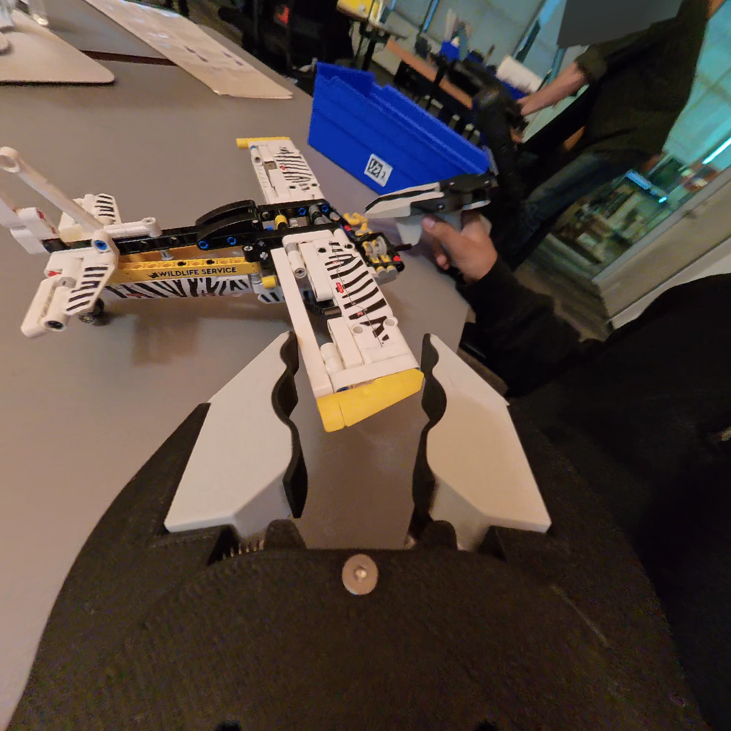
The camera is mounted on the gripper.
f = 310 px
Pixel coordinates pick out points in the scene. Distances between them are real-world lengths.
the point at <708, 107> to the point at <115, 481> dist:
641.0 cm
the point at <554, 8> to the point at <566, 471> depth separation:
445.1 cm
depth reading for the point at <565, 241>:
395.0 cm
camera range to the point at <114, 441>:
16.7 cm
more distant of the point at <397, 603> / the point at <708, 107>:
The point at <708, 107>
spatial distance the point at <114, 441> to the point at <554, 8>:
746.2 cm
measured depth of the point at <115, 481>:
15.8 cm
